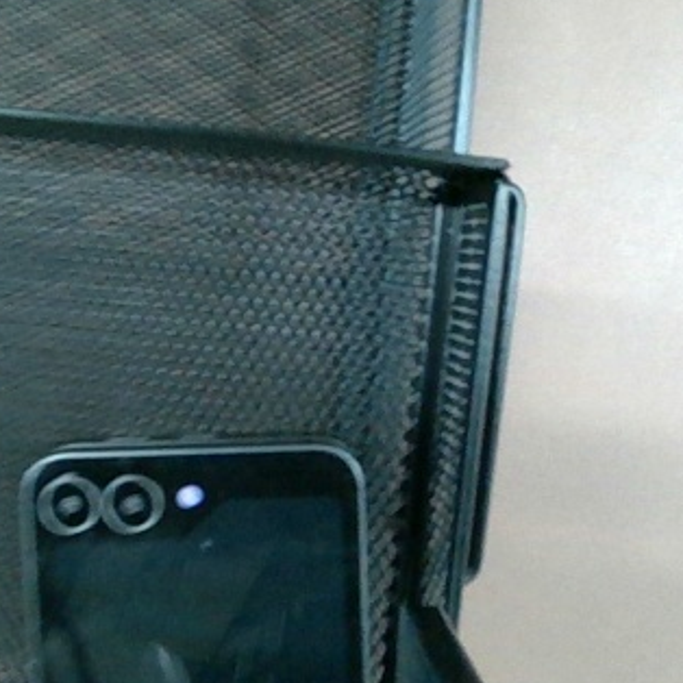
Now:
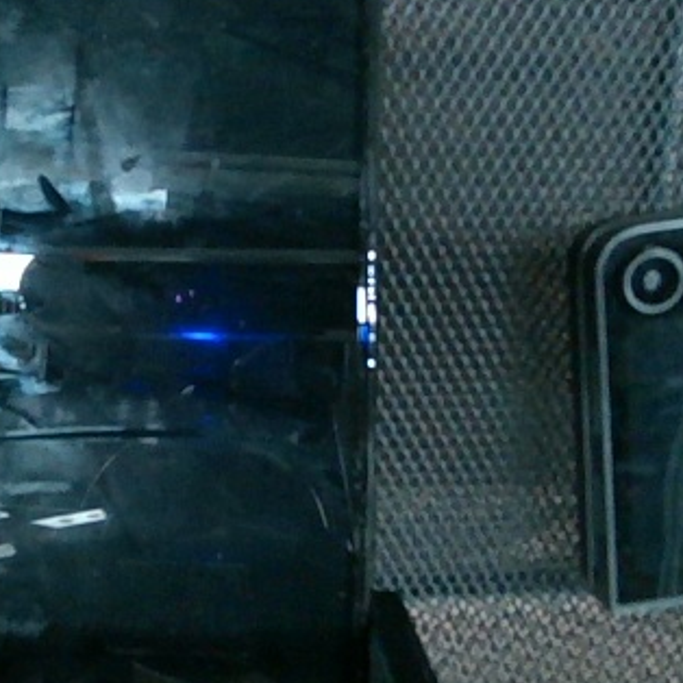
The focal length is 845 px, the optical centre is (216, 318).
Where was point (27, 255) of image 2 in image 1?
out of view
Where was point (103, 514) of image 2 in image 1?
out of view
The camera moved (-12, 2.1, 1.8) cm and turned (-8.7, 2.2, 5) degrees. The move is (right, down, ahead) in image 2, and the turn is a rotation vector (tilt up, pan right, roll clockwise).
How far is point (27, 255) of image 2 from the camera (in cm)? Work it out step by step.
In image 1: out of view, so can't triangulate
Estimated depth: about 13.6 cm
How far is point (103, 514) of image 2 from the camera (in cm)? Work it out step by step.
In image 1: out of view, so can't triangulate
Estimated depth: about 13.8 cm
